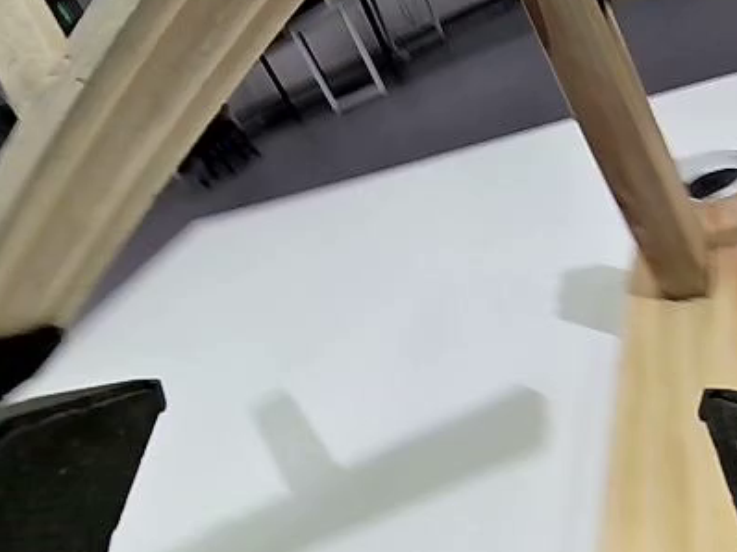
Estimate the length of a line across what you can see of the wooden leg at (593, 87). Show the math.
Actual span ~ 2.3 cm
Opposite edges: (568, 99), (634, 70)
Span in the image = sqrt((634 - 568)**2 + (99 - 70)**2) = 72 px
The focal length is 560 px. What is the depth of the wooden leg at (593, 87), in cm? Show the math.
Depth = focal length * actual span / span in the image = 560 * 2.3 / 72 = 17.9 cm
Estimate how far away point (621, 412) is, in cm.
18.5
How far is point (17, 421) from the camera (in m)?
0.066
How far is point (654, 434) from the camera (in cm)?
17.2
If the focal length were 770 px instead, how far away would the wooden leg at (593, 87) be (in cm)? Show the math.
Depth = focal length * actual span / span in the image = 770 * 2.3 / 72 = 24.6 cm
